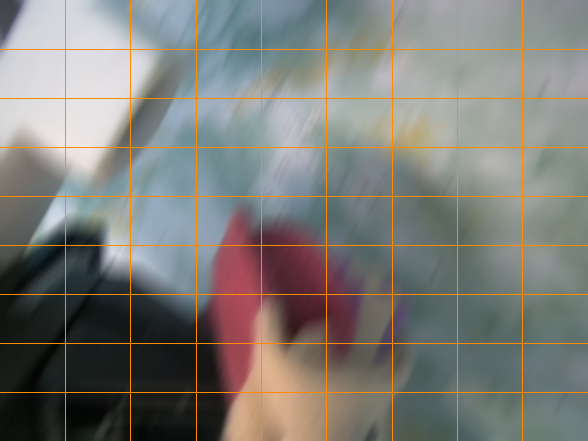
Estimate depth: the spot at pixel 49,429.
About 82 mm
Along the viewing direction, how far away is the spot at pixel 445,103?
About 103 mm
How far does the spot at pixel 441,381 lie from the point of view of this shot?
About 100 mm
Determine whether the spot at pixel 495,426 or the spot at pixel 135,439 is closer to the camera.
The spot at pixel 495,426
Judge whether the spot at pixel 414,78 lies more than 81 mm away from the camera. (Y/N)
Y
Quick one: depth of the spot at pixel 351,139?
About 122 mm
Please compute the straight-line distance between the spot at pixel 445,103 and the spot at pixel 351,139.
About 32 mm
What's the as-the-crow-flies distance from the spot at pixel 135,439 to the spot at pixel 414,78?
About 140 mm
